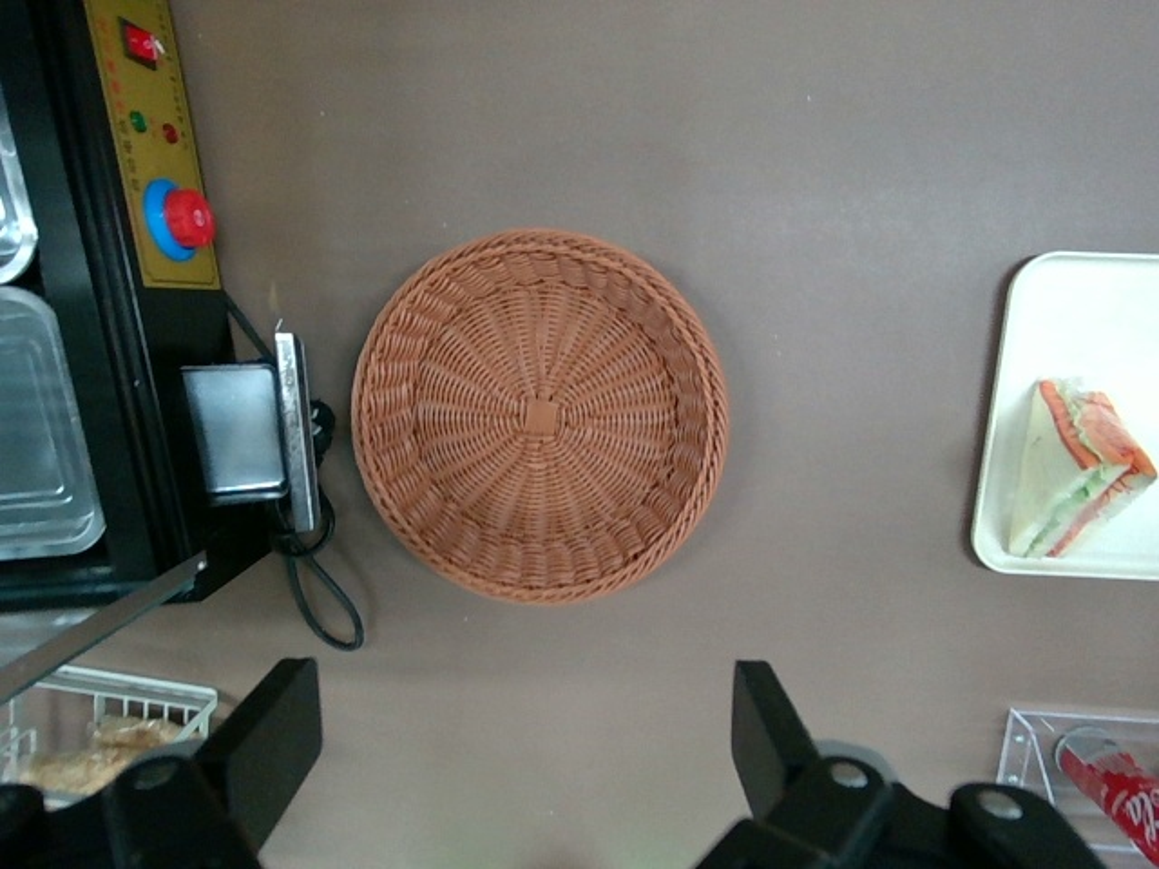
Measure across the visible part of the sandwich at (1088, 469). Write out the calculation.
Physical size ≈ 11.7 cm
Opposite edges: (1076, 539), (1102, 392)
Apparent size = √((1102 − 1076)² + (539 − 392)²) = 149 px
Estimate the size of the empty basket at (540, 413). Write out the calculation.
Physical size ≈ 28.7 cm
Opposite edges: (354, 416), (727, 416)
Apparent size = 727 − 354 = 373 px
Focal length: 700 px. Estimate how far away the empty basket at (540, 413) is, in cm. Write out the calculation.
Distance = focal length × physical size / apparent size = 700 × 28.7 / 373 = 53.9 cm
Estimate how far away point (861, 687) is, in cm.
63.2
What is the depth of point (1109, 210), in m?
0.543
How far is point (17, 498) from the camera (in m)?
0.518
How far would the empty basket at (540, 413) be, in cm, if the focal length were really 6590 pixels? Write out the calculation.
Distance = focal length × physical size / apparent size = 6590 × 28.7 / 373 = 507.1 cm
